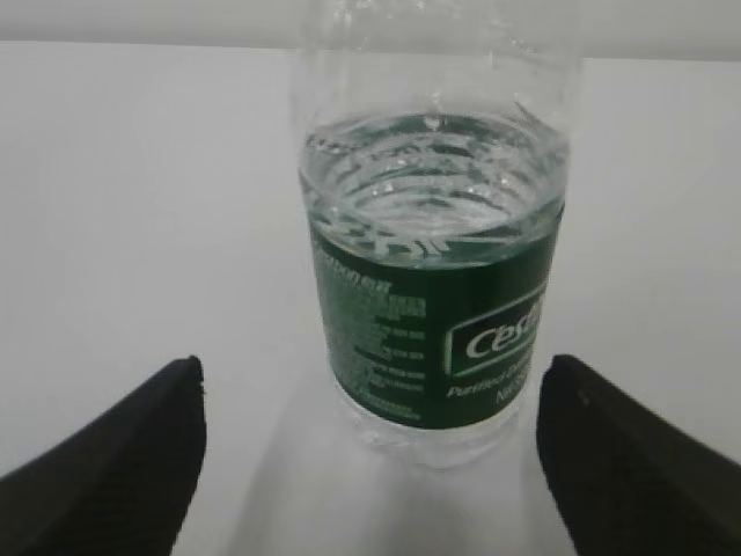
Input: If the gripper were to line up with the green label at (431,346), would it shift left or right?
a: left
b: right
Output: b: right
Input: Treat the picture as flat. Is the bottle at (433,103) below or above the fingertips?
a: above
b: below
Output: a: above
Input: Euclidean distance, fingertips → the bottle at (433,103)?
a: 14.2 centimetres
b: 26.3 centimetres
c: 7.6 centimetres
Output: b: 26.3 centimetres
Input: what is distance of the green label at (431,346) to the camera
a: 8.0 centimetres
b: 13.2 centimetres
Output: b: 13.2 centimetres
